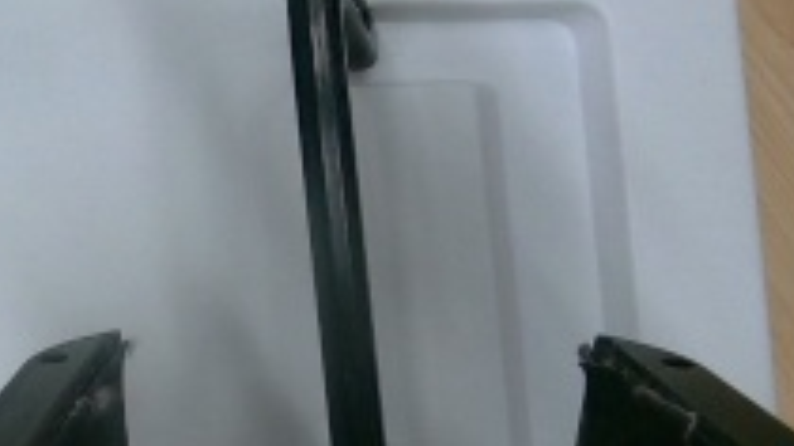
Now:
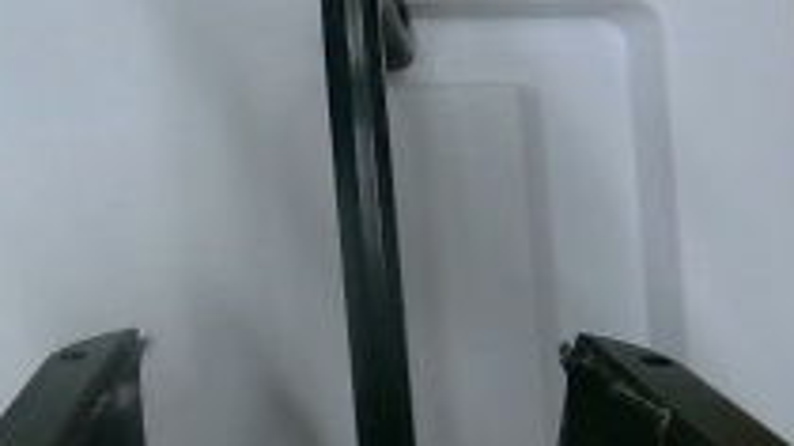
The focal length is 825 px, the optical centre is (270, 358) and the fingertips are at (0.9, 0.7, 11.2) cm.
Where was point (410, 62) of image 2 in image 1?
[373, 62]
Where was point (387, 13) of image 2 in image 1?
[349, 15]
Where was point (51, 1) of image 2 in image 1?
[35, 7]
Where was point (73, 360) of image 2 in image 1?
[53, 363]
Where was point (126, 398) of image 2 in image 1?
[105, 401]
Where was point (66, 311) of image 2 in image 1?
[52, 310]
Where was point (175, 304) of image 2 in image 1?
[159, 305]
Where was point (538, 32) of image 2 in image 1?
[493, 33]
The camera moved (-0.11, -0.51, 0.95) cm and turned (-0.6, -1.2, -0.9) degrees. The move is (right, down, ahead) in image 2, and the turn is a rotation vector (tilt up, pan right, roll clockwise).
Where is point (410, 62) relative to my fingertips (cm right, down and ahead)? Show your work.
Same point in image 1: (373, 62)
Lens distortion: small
Corrected for the turn = (373, 62) rotated by (0.6, 1.2, 0.9) degrees = (396, 53)
Shift in x = 396 − 410 = -14 px
Pixels from centre = 396 − 270 = 126 px
Depth = (focal length × move right − pixels from centre × move ahead) ÷ shift = (825 × (-0.11) − 126 × 0.95) ÷ (-14) = (-90.75 − 119.7) ÷ (-14) = -210.45 ÷ (-14) = 15.0 cm
Right of the camera = (x − centre x) × depth ÷ focal length = (410 − 270) × 15.0 ÷ 825 = 2.5 cm
Down from the camera = (y − centre y) × depth ÷ focal length = (62 − 358) × 15.0 ÷ 825 = -5.4 cm
From the fingertips = (right, down, depth) − fingertips = (2.5, -5.4, 15.0) − (0.9, 0.7, 11.2) = (1.6, -6.1, 3.8) cm
Would the fingertips close on that exact spot? no
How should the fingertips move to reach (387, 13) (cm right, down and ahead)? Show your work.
Same point in image 1: (349, 15)
Lens distortion: small
Corrected for the turn = (349, 15) rotated by (0.6, 1.2, 0.9) degrees = (372, 5)
Shift in x = 372 − 387 = -15 px
Pixels from centre = 372 − 270 = 102 px
Depth = (focal length × move right − pixels from centre × move ahead) ÷ shift = (825 × (-0.11) − 102 × 0.95) ÷ (-15) = (-90.75 − 96.9) ÷ (-15) = -187.65 ÷ (-15) = 12.5 cm
Right of the camera = (x − centre x) × depth ÷ focal length = (387 − 270) × 12.5 ÷ 825 = 1.8 cm
Down from the camera = (y − centre y) × depth ÷ focal length = (13 − 358) × 12.5 ÷ 825 = -5.2 cm
From the fingertips = (right, down, depth) − fingertips = (1.8, -5.2, 12.5) − (0.9, 0.7, 11.2) = (0.9, -5.9, 1.3) cm
Would the fingertips close on that exact spot? no
